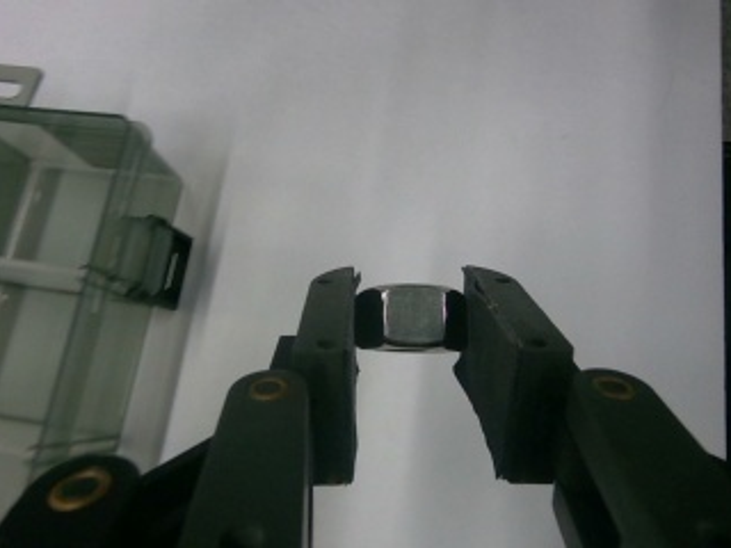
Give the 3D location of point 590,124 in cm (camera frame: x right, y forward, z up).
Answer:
(8.4, 18.2, 5.6)

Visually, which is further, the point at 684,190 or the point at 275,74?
the point at 275,74

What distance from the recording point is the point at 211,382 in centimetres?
16.9

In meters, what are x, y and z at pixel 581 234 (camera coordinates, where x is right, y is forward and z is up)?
(0.076, 0.173, 0.014)

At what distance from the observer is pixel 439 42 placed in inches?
7.68

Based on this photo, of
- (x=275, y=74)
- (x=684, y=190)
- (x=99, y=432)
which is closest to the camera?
(x=99, y=432)

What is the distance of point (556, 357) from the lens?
0.207ft

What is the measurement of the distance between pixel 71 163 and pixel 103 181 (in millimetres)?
12

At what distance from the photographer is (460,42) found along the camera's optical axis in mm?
194

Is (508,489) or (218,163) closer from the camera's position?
(508,489)

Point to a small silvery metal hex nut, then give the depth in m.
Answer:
(410, 316), 0.084 m

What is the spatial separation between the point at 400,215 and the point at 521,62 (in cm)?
7.8

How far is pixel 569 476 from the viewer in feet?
0.203

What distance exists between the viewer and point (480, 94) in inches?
7.41

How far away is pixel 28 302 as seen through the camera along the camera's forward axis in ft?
0.594

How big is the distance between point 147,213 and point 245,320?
48 millimetres

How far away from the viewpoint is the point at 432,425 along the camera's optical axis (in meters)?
0.161

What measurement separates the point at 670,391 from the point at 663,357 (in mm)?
11
